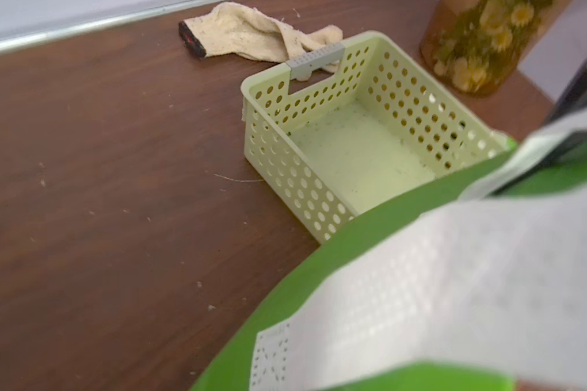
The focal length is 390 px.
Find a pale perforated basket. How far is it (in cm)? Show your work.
Pixel: (345, 142)
Endpoints: (259, 173), (438, 83)
Apparent size = sqrt((438 - 259)^2 + (173 - 83)^2) = 200 px
Real size ≈ 22.5 cm
Distance from the camera = focal length * real size / apparent size = 390 * 22.5 / 200 = 43.9 cm
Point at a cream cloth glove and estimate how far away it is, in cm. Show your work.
Pixel: (237, 29)
Endpoints: (258, 59), (262, 12)
Apparent size = sqrt((262 - 258)^2 + (59 - 12)^2) = 47 px
Real size ≈ 6.0 cm
Distance from the camera = focal length * real size / apparent size = 390 * 6.0 / 47 = 49.8 cm
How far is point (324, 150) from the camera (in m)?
0.459
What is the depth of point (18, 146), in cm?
36.7
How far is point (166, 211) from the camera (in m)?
0.371
